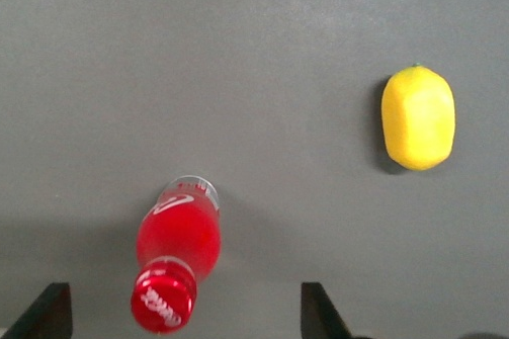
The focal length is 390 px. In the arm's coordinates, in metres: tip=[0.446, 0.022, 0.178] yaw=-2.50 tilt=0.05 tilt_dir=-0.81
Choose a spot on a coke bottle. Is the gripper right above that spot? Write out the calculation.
Coke bottle: at (179, 241)
Spot straight below the gripper: (183, 280)
Gap right in the image: about -0.005 m
Gap up in the image: about 0.005 m
Image right, in the arm's axes = (cos(yaw), sin(yaw)) = (cos(-2.50), sin(-2.50)) = (-0.801, -0.598)
Image up, in the arm's axes = (-sin(yaw), cos(yaw)) = (0.598, -0.801)
Move = gap right * image right + gap up * image up = -0.005 * (-0.801, -0.598) + 0.005 * (0.598, -0.801) = (0.007, -0.001) m
Target = tip + move = (0.446, 0.022) + (0.007, -0.001) = (0.453, 0.021) m
Length of the move = sqrt(0.007^2 + (-0.001)^2) = 0.007 m
Lined up (within 0.02 m)? 0.007 < 0.02, so yes
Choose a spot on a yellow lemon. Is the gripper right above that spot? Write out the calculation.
Yellow lemon: at (418, 109)
Spot straight below the gripper: (183, 280)
Gap right in the image: about 0.169 m
Gap up in the image: about 0.073 m
Image right, in the arm's axes = (cos(yaw), sin(yaw)) = (cos(-2.50), sin(-2.50)) = (-0.801, -0.598)
Image up, in the arm's axes = (-sin(yaw), cos(yaw)) = (0.598, -0.801)
Move = gap right * image right + gap up * image up = 0.169 * (-0.801, -0.598) + 0.073 * (0.598, -0.801) = (-0.092, -0.160) m
Target = tip + move = (0.446, 0.022) + (-0.092, -0.160) = (0.354, -0.138) m
Length of the move = sqrt((-0.092)^2 + (-0.160)^2) = 0.185 m
Lined up (within 0.02 m)? 0.185 >= 0.02, so no
